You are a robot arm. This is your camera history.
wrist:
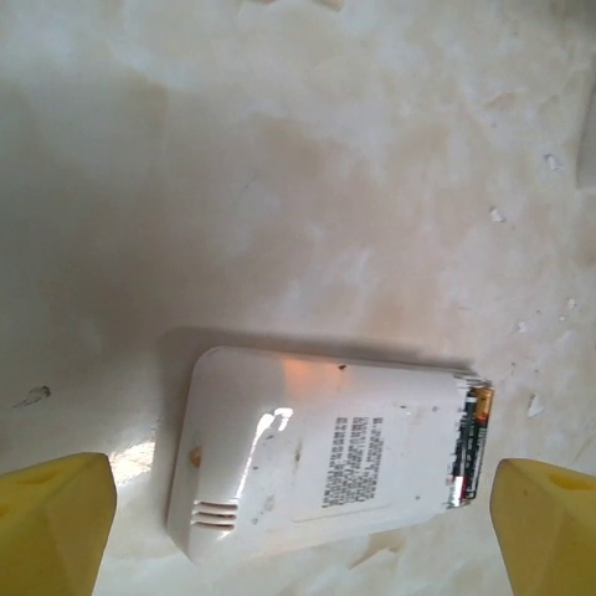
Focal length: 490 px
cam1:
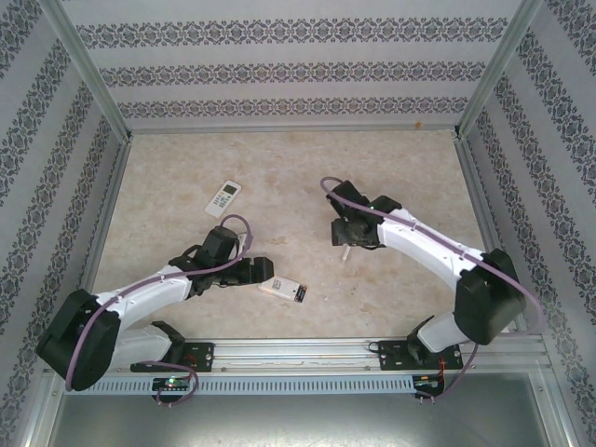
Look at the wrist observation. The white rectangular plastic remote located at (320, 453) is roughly 5.3 cm across.
